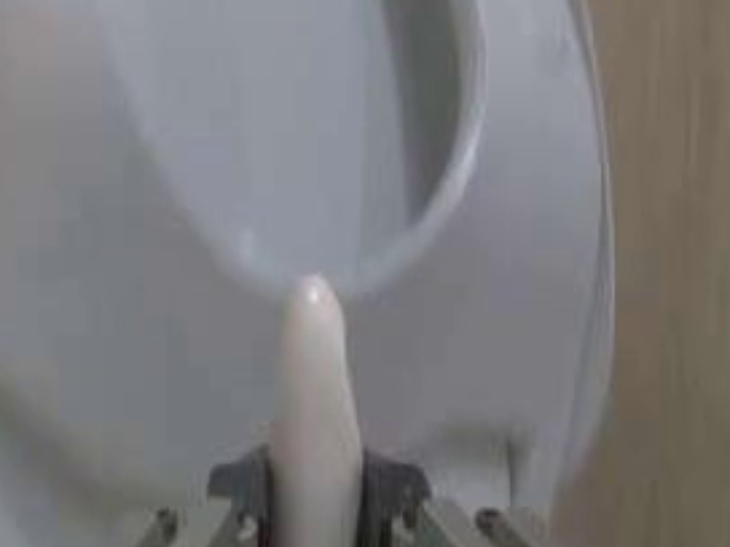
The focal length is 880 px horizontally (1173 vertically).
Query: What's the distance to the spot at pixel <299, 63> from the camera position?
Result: around 419 mm
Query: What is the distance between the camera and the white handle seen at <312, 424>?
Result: around 191 mm
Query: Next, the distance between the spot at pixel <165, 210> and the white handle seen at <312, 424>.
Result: around 130 mm
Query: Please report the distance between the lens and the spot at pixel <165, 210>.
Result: around 299 mm
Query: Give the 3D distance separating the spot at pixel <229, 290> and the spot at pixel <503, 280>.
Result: around 141 mm
